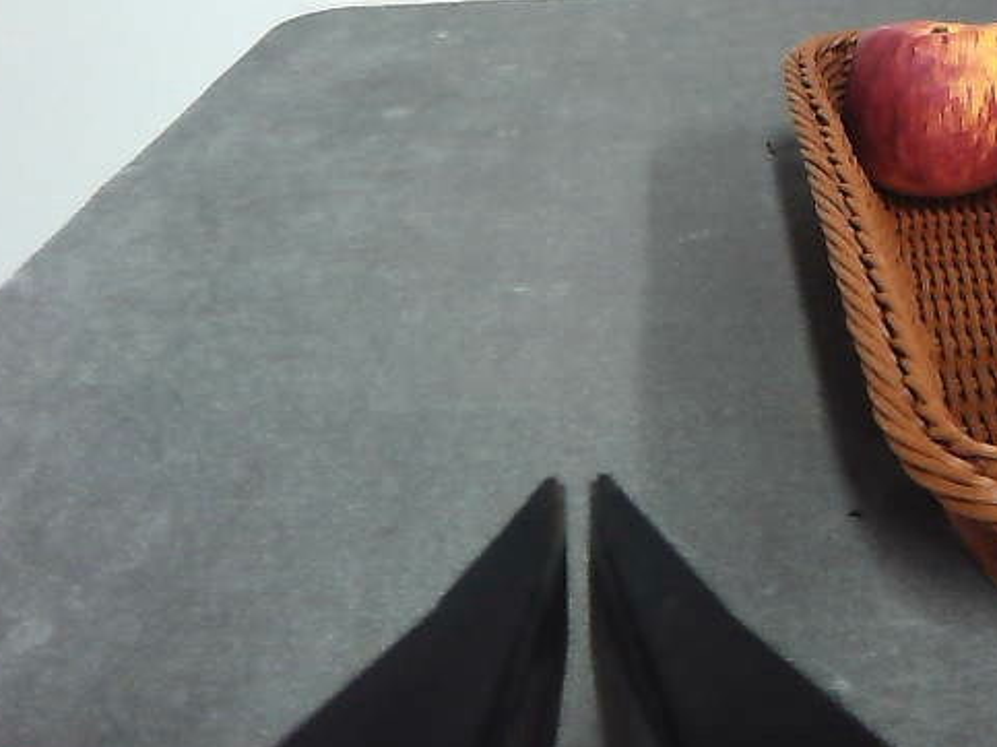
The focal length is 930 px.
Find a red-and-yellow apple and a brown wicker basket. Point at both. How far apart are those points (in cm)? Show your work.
Red-and-yellow apple: at (938, 87), depth ≈ 35.3 cm
Brown wicker basket: at (973, 294), depth ≈ 33.7 cm
Difference across the image ≈ 7.8 cm
Depth difference = 35.3 − 33.7 = 1.6 cm
Straight-line distance = √(difference across the image² + depth difference²) = √(7.8² + 1.6²) = 8.0 cm
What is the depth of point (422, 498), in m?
0.29
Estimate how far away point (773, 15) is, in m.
0.65
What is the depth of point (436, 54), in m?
0.64
